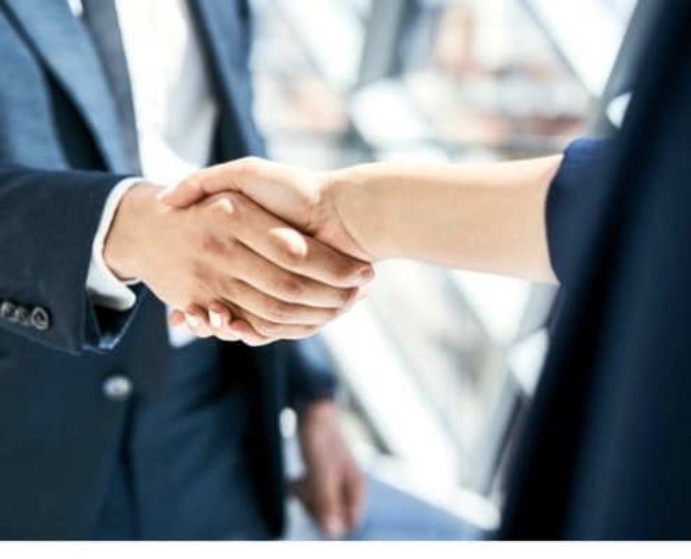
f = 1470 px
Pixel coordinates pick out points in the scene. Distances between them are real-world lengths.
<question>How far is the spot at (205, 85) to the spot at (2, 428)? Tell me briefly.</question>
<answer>About 34 cm apart.</answer>
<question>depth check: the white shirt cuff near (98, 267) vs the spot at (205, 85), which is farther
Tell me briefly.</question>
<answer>The spot at (205, 85), I'd say.</answer>
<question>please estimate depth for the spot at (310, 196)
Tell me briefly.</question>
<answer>Depth: 110 cm.</answer>
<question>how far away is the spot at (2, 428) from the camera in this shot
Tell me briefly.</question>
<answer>About 124 cm.</answer>
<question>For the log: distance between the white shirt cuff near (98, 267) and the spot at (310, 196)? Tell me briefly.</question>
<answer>Estimated: 17 cm.</answer>
